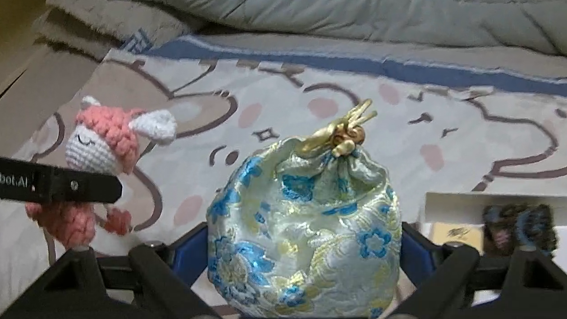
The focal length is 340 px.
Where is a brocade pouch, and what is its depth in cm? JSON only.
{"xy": [304, 228], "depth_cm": 11.4}
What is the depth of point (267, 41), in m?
0.68
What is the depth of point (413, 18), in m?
0.63
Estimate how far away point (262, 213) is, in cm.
11.9
